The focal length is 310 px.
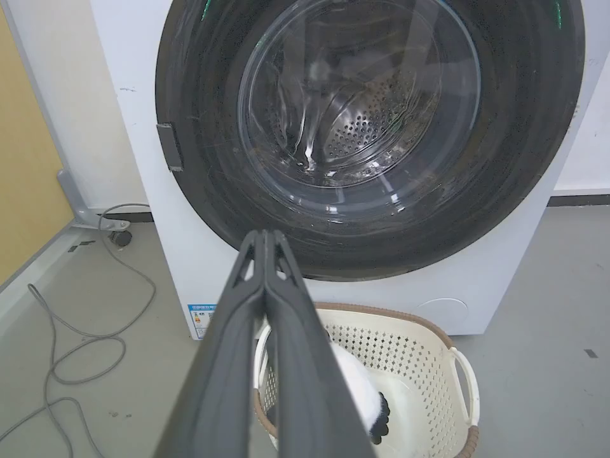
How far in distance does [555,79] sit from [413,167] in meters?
0.187

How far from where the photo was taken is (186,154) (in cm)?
39.1

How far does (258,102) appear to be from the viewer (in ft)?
1.362

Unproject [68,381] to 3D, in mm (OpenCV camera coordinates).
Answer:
(-502, 329, 609)

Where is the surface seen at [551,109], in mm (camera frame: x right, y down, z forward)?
(285, -138, 373)

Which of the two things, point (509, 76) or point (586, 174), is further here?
point (586, 174)

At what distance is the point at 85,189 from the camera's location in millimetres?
1012

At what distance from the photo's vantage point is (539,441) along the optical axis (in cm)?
54.1

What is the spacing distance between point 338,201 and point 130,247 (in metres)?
0.801

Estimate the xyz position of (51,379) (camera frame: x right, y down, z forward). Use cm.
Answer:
(-55.0, 32.9, 61.3)

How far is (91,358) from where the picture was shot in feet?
2.150

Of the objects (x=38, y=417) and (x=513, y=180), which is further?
(x=38, y=417)

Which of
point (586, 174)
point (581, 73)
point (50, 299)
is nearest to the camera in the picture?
point (581, 73)

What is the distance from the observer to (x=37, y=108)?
81.7 cm

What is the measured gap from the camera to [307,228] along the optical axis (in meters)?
0.490

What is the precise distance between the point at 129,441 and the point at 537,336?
84.7cm

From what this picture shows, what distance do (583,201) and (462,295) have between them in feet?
2.850

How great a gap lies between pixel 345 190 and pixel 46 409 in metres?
0.720

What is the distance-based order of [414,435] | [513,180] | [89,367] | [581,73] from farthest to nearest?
[89,367]
[414,435]
[513,180]
[581,73]

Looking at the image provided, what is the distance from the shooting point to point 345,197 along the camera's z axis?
1.676 feet

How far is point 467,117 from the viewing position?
43.0 cm

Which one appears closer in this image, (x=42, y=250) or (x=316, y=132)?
(x=316, y=132)

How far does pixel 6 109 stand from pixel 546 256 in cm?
153.7
